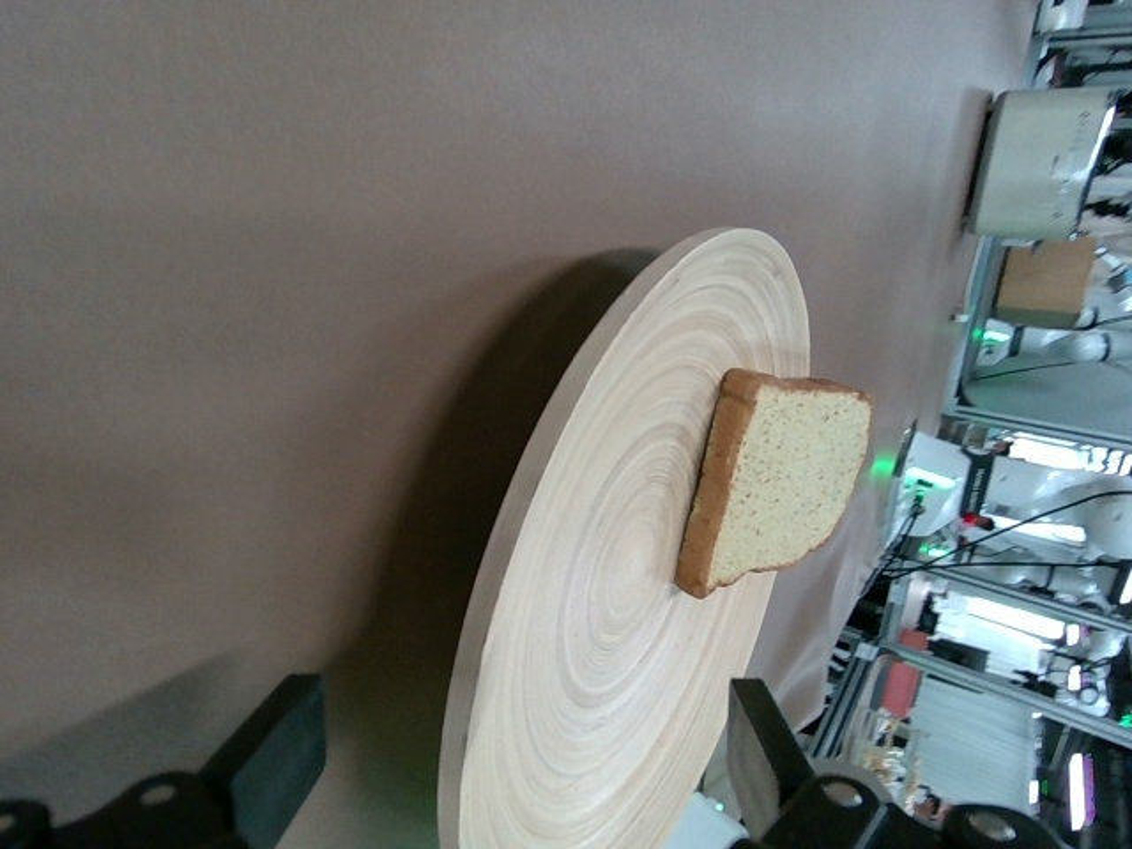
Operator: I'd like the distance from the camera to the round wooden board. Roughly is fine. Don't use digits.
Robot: Twenty-nine centimetres.
